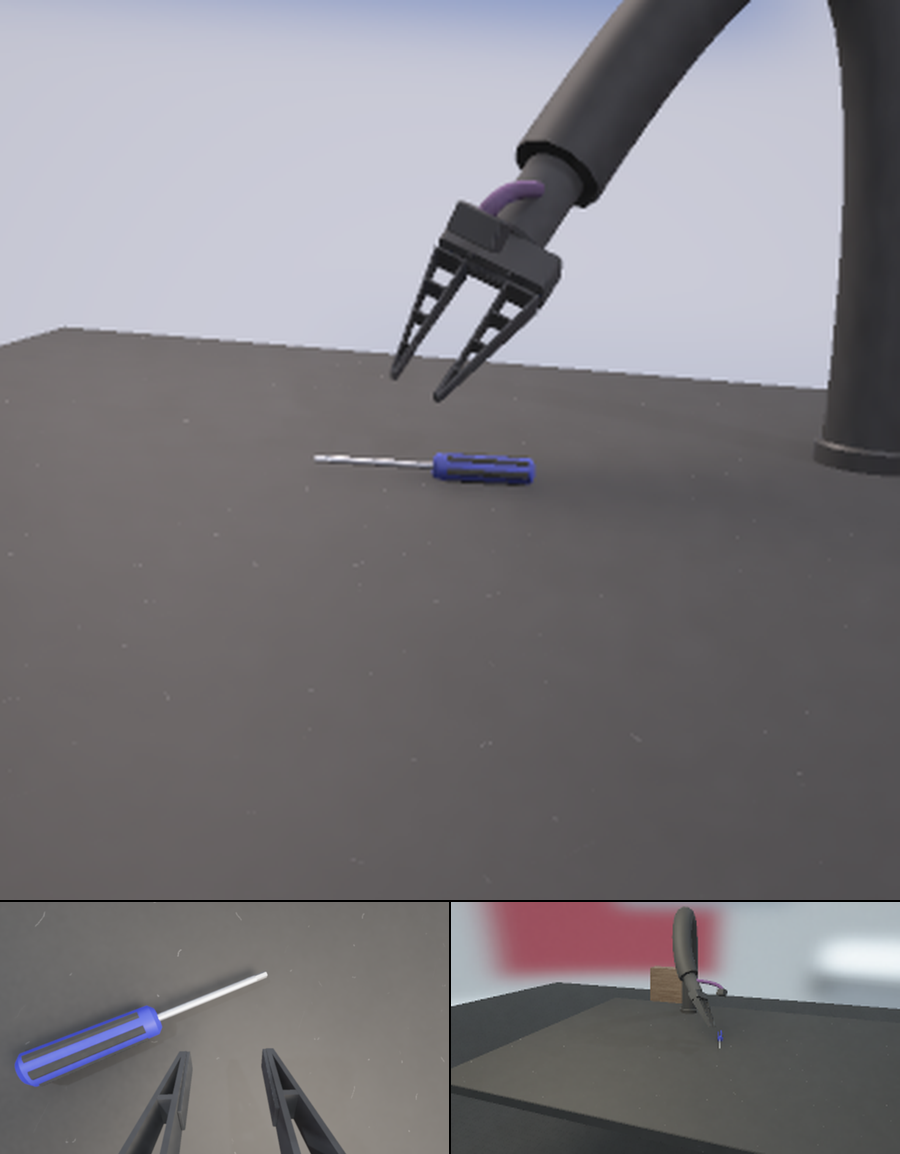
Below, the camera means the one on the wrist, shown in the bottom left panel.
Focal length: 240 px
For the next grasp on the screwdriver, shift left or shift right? left
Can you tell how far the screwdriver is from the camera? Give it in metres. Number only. 0.134
